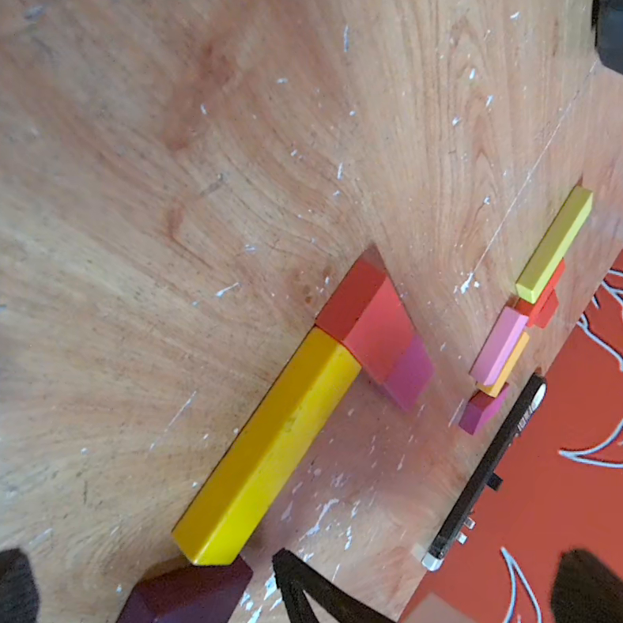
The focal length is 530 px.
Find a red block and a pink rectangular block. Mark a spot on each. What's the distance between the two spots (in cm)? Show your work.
Red block: pixel (364, 315), depth ≈ 20.0 cm
Pink rectangular block: pixel (511, 321), depth ≈ 41.5 cm
Gap across the image ≈ 14.6 cm
Depth gap = 41.5 - 20.0 = 21.5 cm
Total distance = sqrt(gap across the image^2 + depth gap^2) = sqrt(14.6^2 + 21.5^2) = 26.0 cm
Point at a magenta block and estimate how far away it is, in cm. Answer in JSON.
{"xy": [179, 608], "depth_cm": 19.6}
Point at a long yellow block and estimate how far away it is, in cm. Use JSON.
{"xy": [232, 502], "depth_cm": 19.2}
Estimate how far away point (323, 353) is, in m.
0.20
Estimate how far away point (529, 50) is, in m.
0.24
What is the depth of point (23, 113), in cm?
9.4
